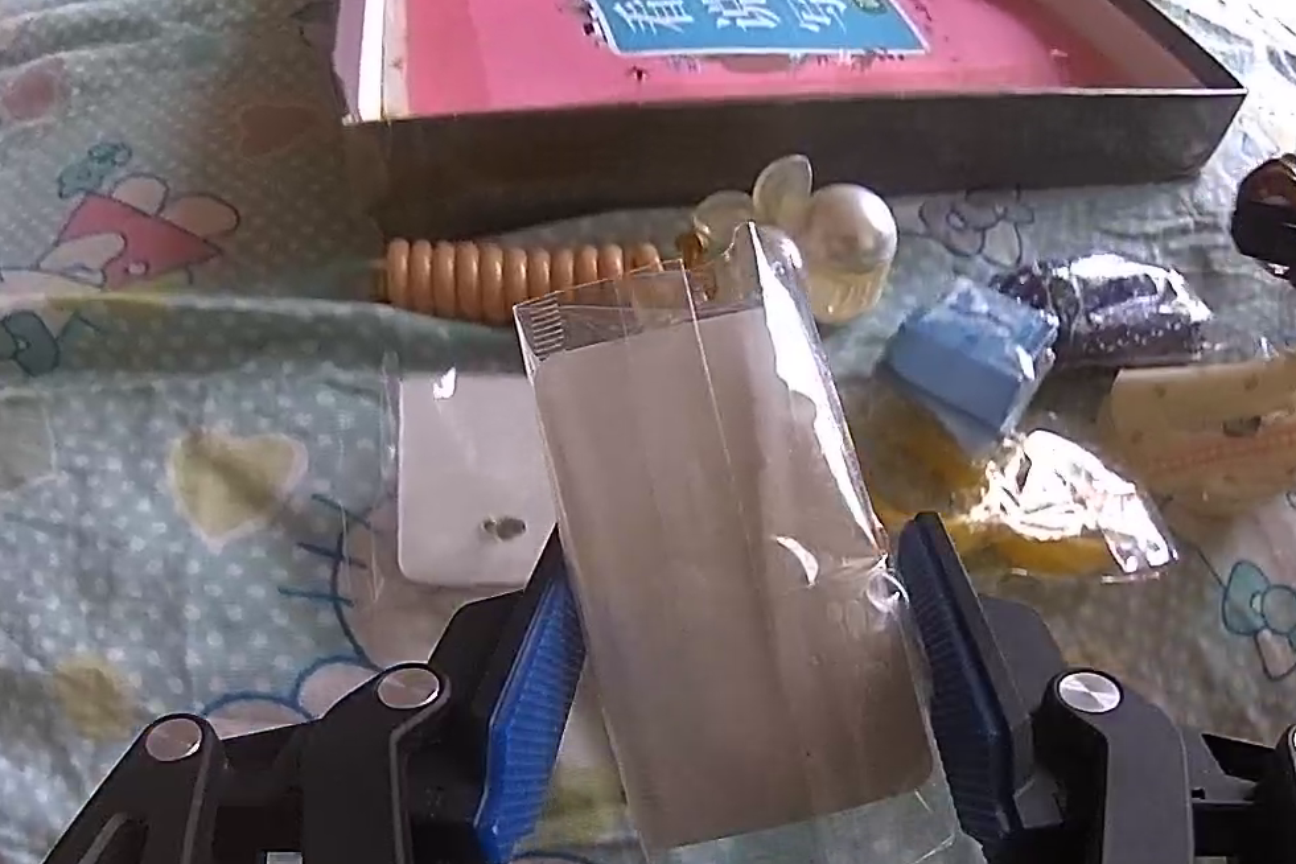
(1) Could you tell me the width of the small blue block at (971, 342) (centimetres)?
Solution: 3.0 centimetres
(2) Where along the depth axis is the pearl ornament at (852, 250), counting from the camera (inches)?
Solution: 7.0 inches
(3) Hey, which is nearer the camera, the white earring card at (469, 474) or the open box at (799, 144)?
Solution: the white earring card
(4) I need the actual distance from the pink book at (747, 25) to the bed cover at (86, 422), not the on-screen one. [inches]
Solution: 9.5 inches
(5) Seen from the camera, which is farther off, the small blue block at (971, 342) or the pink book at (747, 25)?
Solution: the pink book
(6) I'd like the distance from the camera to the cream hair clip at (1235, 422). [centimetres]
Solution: 17.9 centimetres
